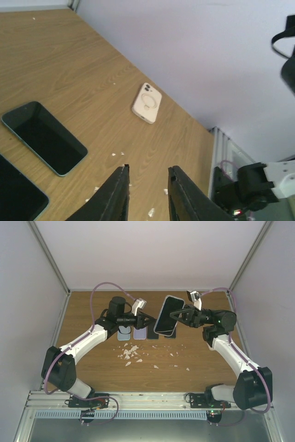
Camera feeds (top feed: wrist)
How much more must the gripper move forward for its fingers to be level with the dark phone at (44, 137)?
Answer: 0.194 m in the pointing direction.
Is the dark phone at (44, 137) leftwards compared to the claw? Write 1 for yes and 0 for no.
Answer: 1
